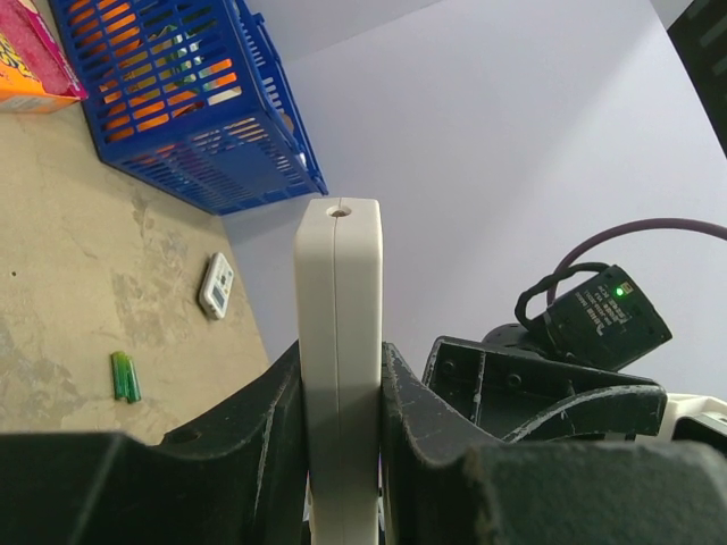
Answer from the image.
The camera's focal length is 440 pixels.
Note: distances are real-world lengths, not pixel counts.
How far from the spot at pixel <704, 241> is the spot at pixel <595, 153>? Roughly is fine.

25 cm

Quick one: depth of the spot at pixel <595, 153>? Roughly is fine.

82 cm

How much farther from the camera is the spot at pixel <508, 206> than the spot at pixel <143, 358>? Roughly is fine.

38 cm

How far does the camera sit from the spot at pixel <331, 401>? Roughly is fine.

11 cm

